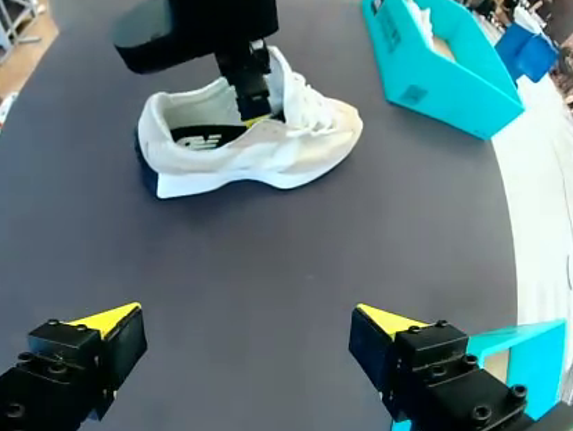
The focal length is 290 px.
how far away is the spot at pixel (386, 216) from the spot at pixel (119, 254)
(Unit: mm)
About 355 mm.
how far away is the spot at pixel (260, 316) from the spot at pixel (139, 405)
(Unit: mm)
About 180 mm.
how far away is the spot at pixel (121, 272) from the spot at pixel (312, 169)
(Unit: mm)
About 256 mm.
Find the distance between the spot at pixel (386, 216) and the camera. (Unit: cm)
40.4 cm.
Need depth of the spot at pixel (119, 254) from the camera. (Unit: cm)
It's roughly 29.1 cm from the lens.
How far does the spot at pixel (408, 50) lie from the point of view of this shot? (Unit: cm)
It's 41.0 cm away.
